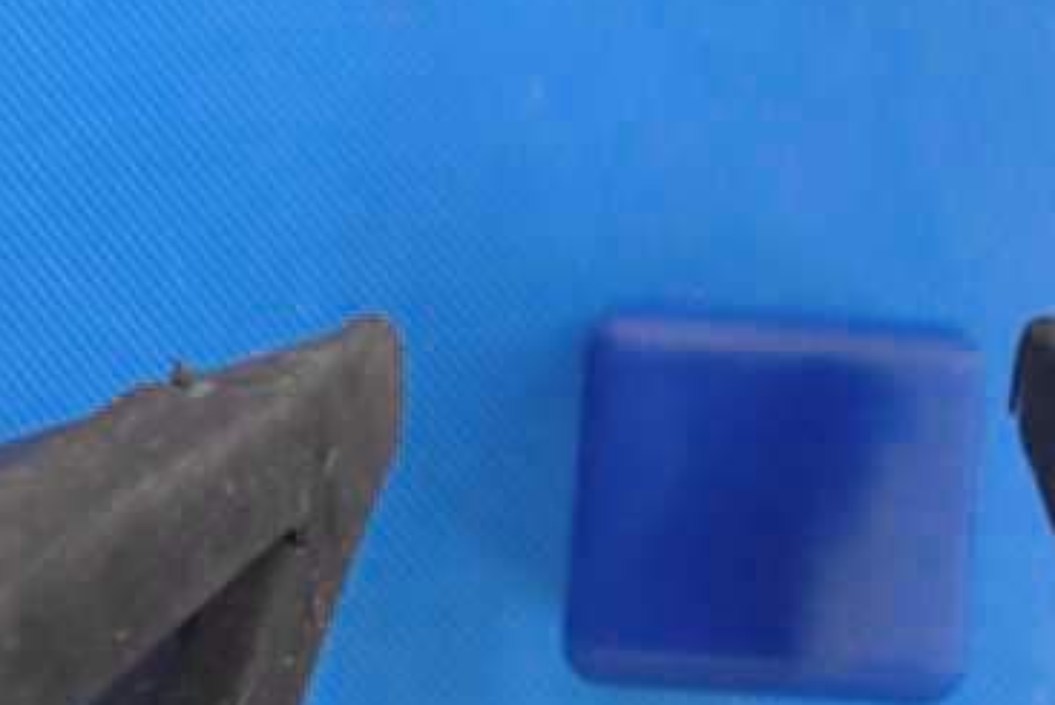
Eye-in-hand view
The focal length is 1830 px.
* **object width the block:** 1.6 inches
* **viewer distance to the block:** 7.2 inches
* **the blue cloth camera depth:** 8.8 inches
